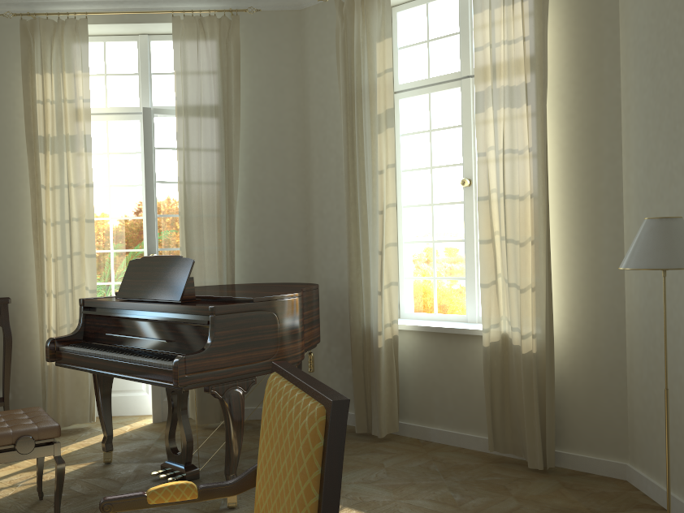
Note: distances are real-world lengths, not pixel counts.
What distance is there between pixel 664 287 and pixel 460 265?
2.33 metres

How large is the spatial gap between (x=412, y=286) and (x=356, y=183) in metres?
0.96

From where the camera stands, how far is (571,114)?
457 centimetres

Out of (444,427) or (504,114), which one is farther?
(444,427)

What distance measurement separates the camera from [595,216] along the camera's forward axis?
4.48 m

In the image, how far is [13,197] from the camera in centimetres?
604

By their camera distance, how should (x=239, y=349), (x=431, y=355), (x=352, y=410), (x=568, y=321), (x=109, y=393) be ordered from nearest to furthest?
(x=239, y=349), (x=568, y=321), (x=109, y=393), (x=431, y=355), (x=352, y=410)

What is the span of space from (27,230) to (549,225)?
4245 mm

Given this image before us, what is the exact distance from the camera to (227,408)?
13.1 feet

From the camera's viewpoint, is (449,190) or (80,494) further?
(449,190)

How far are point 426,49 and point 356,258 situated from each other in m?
1.73

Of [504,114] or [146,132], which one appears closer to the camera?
[504,114]

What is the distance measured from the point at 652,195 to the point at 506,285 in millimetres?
1122

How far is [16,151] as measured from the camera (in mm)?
6039

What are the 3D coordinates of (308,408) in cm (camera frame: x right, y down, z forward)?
(-9, 39, 186)

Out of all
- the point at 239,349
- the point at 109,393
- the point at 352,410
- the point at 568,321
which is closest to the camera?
the point at 239,349

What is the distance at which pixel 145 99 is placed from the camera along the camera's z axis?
637 centimetres

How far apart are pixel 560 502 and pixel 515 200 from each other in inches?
72.2

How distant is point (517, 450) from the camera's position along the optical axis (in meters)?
4.79

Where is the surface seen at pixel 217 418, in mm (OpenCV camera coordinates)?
(-1035, 1345, 5954)

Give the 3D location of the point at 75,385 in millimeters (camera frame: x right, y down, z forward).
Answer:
(-2225, 1073, 5957)

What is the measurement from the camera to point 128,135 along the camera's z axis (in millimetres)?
6399

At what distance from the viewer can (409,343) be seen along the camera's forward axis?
18.0 ft
